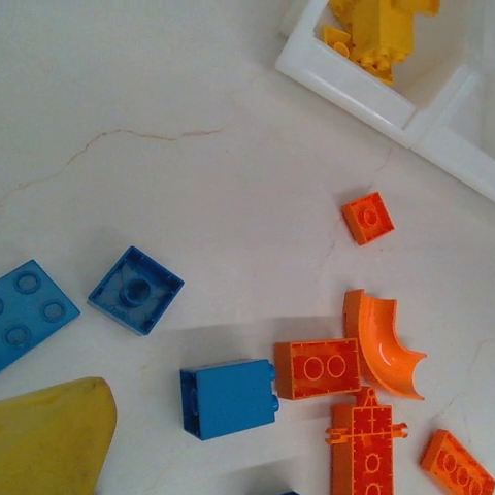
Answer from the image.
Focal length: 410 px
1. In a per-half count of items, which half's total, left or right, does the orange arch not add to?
Left.
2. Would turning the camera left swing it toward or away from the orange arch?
Away from.
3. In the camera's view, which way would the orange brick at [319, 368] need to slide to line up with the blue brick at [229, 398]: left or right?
Left.
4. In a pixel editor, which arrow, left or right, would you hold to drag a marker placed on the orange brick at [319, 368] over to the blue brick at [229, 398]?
Left.
